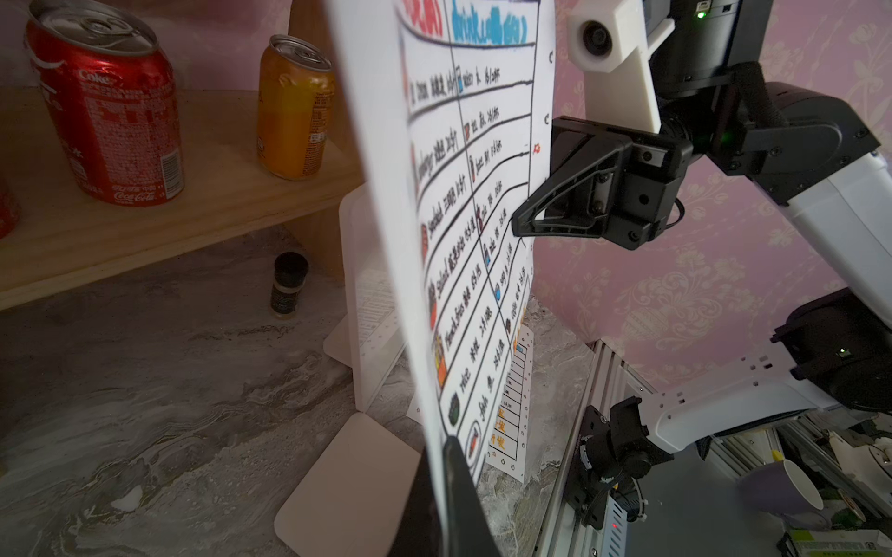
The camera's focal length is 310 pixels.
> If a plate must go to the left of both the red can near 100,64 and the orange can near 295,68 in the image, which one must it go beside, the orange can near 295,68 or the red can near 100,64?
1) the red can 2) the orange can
1
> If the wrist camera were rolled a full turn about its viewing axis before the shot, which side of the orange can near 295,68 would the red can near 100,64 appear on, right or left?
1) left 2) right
1
